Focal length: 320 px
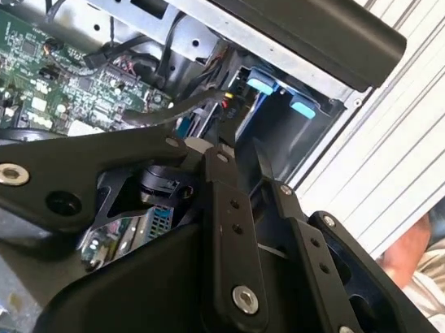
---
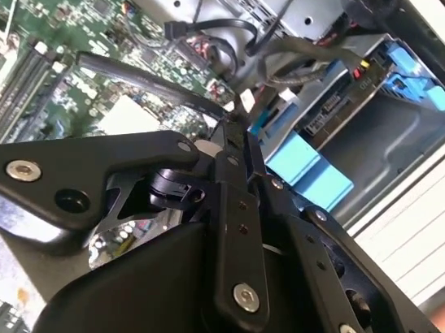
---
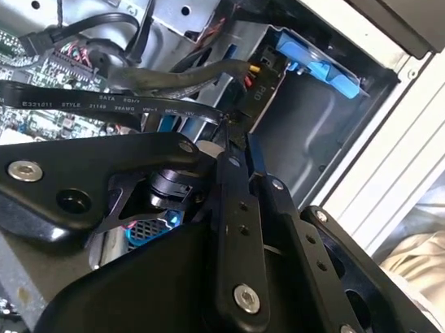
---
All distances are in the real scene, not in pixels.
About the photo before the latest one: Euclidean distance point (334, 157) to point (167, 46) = 18.1 centimetres
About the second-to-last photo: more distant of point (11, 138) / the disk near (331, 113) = point (11, 138)
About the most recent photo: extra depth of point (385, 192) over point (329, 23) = 28.0 centimetres
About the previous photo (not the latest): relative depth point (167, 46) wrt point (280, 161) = 9.9 centimetres
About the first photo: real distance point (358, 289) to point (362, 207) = 37.8 centimetres
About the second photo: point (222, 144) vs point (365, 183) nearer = point (222, 144)
